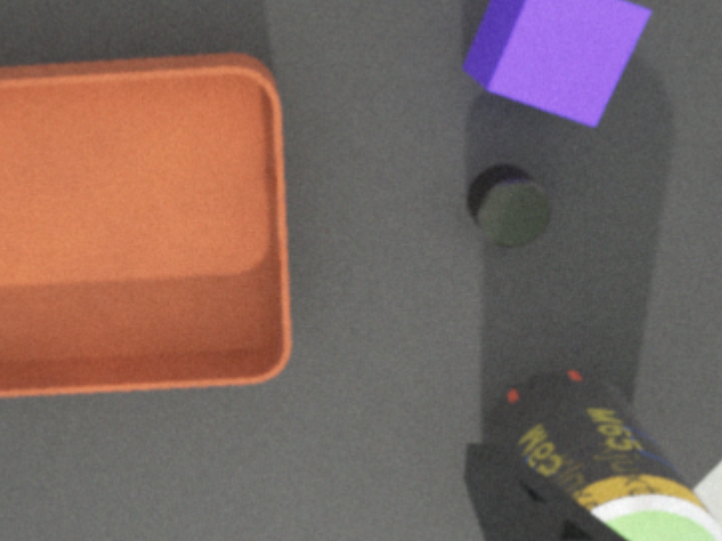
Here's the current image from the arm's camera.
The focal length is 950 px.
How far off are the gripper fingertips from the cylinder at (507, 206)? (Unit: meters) 0.310 meters
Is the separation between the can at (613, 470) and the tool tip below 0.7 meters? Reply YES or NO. YES
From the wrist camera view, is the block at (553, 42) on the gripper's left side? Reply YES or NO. NO
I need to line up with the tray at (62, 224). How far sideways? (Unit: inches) left: 2.6 inches
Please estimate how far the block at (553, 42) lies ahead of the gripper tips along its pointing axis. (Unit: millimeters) 255 millimeters
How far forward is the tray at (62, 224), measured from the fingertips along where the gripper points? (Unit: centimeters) 30.4 centimeters
